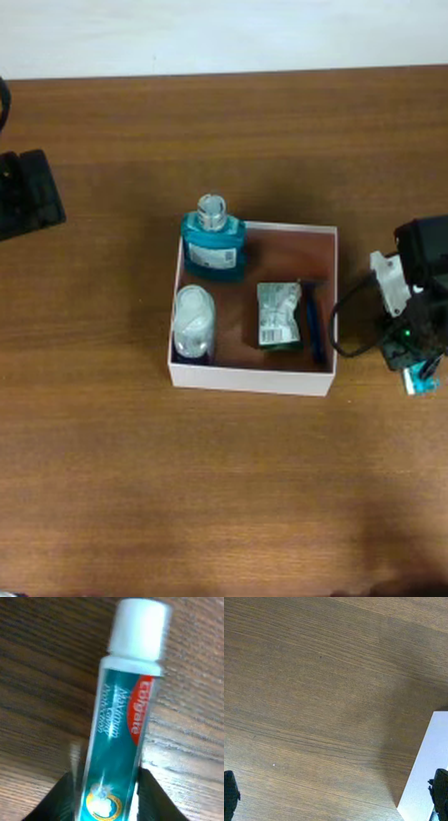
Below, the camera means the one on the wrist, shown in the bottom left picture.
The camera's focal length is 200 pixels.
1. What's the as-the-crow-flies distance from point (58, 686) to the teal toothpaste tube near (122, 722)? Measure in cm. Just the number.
3.2
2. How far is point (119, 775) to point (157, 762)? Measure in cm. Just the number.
3.0
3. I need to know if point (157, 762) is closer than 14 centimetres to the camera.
yes
